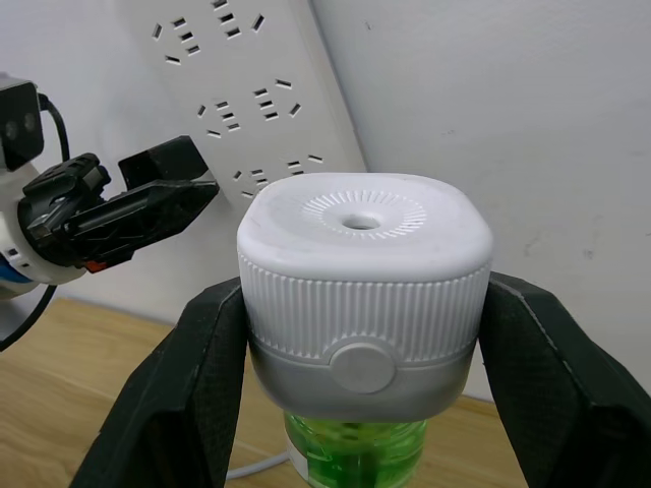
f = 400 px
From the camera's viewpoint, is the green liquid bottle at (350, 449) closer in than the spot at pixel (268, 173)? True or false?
true
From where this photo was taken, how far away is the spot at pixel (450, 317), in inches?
3.1 inches
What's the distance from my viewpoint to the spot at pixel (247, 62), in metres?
0.193 metres
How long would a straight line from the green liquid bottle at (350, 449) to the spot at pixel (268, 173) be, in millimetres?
170 millimetres
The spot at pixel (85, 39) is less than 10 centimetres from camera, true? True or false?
false
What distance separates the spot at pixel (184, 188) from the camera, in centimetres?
22.3 centimetres
